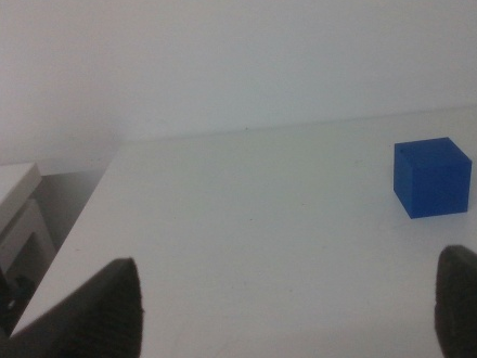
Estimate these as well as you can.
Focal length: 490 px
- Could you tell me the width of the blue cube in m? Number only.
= 0.070
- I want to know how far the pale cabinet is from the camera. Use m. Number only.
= 0.556
